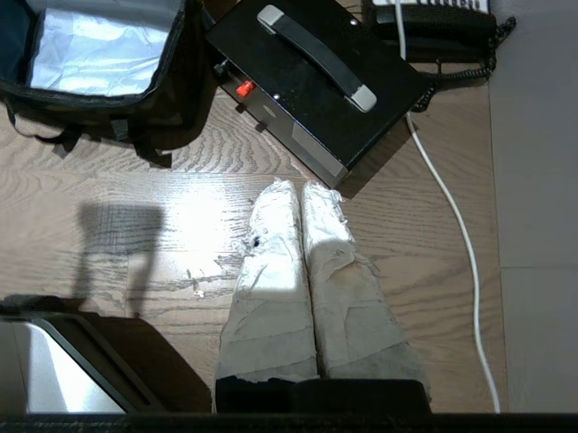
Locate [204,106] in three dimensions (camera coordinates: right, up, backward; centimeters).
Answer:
(-14.8, 19.2, -66.9)

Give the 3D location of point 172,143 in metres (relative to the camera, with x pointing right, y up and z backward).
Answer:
(-0.201, 0.125, -0.657)

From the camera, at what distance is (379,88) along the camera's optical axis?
1.739 ft

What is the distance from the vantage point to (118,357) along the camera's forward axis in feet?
1.795

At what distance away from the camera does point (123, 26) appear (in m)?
0.667

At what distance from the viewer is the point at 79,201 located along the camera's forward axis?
634 mm

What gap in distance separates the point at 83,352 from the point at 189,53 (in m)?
0.428

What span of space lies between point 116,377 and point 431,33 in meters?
0.695

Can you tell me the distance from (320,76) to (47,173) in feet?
1.575

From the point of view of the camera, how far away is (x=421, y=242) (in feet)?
2.181

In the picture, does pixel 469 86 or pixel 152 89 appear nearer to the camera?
pixel 152 89

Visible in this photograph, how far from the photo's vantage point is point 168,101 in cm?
55.3

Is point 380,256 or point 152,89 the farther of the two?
point 380,256

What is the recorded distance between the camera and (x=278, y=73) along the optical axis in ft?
1.727

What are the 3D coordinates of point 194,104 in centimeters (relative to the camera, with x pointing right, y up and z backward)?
(-15.9, 18.7, -64.3)

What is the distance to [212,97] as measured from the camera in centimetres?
67.2

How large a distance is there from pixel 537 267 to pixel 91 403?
2.009ft

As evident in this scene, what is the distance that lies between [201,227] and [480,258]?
468 millimetres

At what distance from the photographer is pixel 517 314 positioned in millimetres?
624

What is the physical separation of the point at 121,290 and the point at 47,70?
40.9cm
